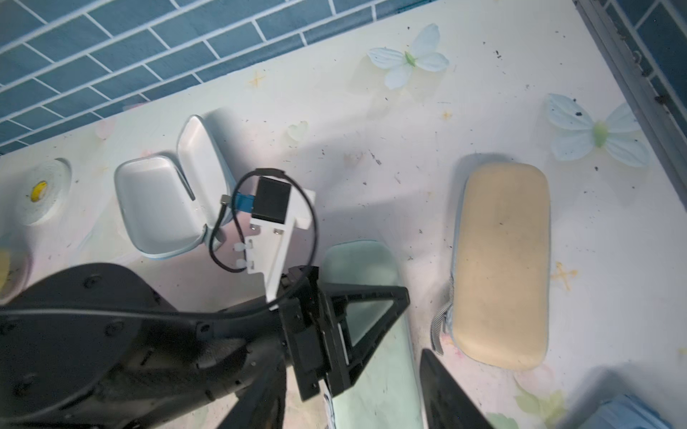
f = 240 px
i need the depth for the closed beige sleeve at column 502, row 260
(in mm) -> 215 mm
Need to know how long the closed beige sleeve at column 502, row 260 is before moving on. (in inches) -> 6.9 in
